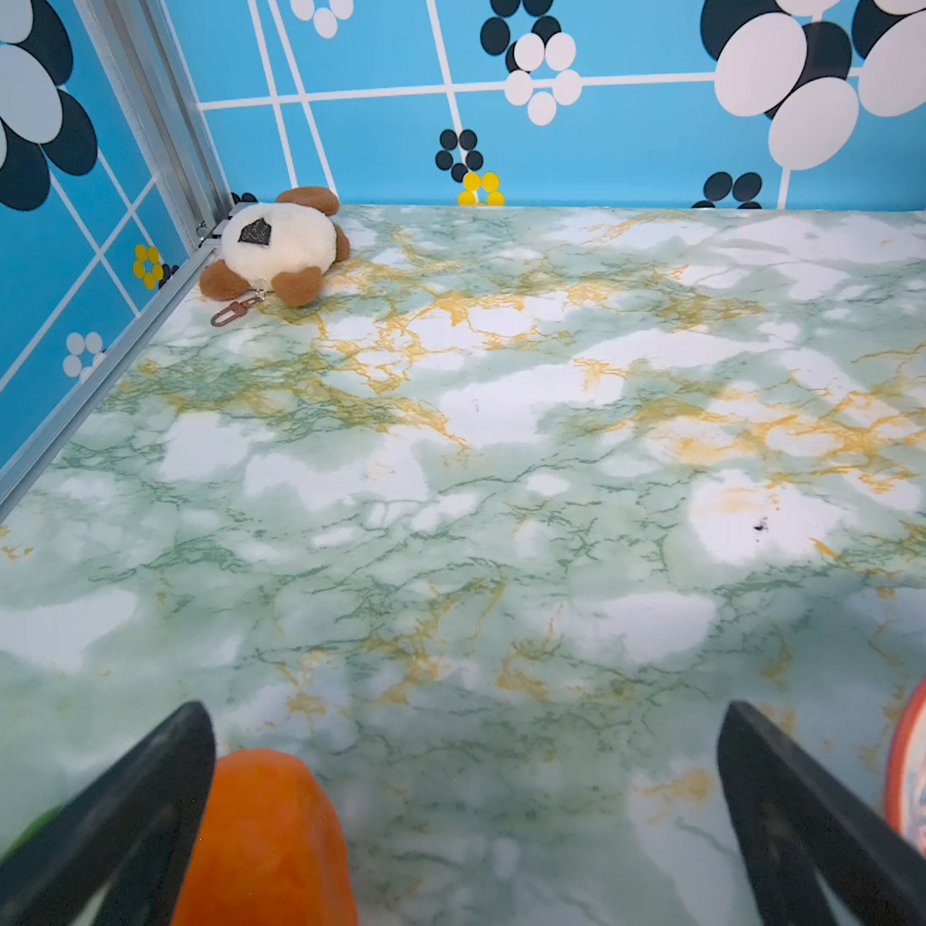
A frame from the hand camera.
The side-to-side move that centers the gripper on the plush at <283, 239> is 10.2 centimeters left.
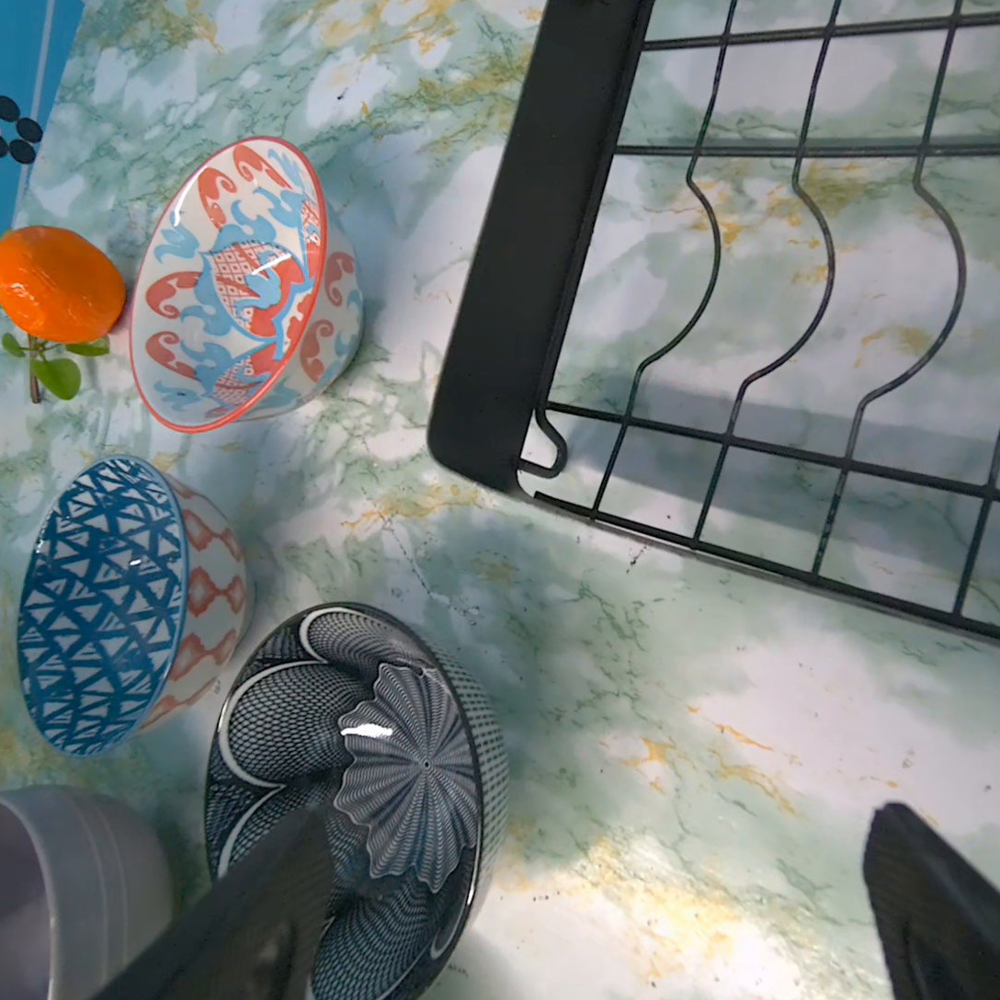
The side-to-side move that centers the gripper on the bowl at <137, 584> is 21.7 centimeters left.
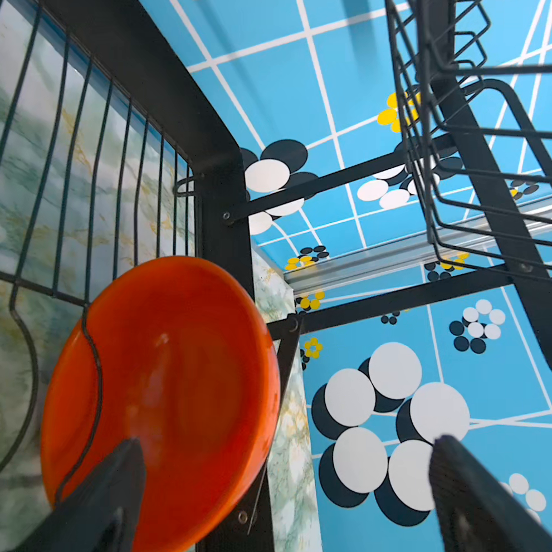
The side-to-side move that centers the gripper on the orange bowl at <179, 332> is 5.2 centimeters left.
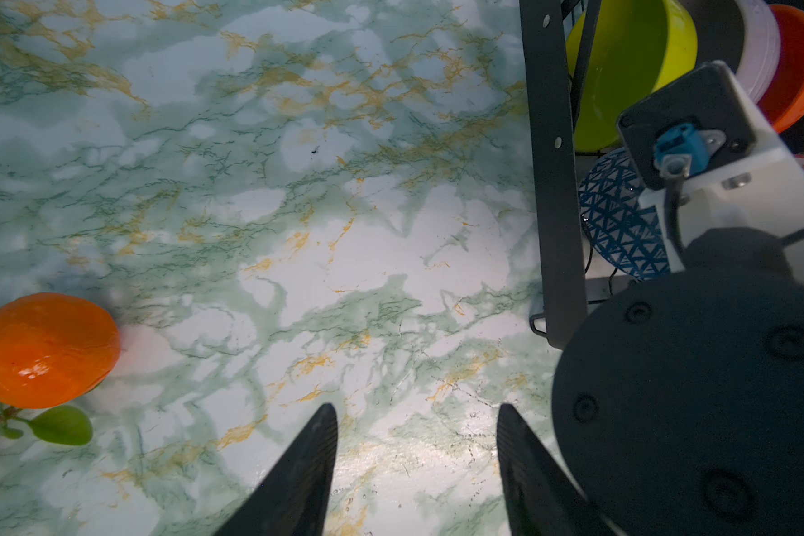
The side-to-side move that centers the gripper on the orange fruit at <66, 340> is 19.9 centimeters left.
